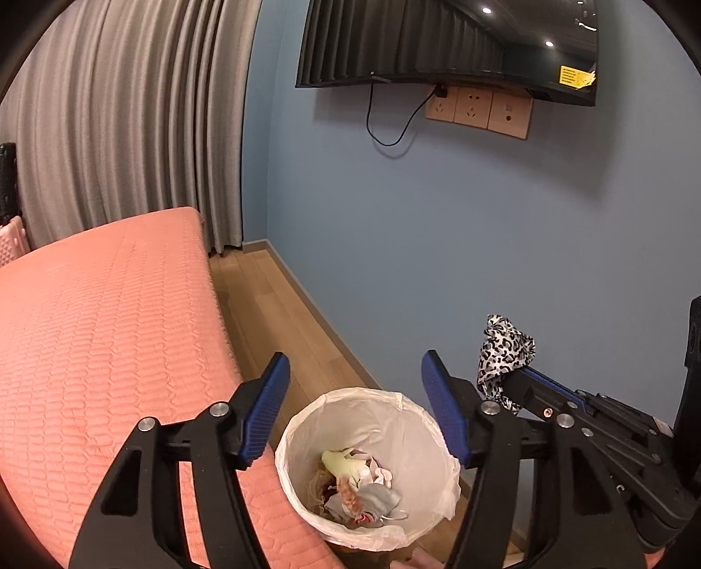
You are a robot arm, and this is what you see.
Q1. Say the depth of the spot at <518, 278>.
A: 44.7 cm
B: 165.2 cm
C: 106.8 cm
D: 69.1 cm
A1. A: 44.7 cm

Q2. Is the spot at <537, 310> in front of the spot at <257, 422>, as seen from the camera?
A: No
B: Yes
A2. A: No

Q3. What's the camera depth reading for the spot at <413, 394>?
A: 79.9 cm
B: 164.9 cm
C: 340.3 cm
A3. A: 79.9 cm

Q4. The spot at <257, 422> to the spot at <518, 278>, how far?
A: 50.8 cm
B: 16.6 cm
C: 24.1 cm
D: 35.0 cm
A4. A: 50.8 cm

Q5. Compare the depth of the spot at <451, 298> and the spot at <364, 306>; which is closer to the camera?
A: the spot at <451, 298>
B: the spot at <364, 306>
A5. A: the spot at <451, 298>

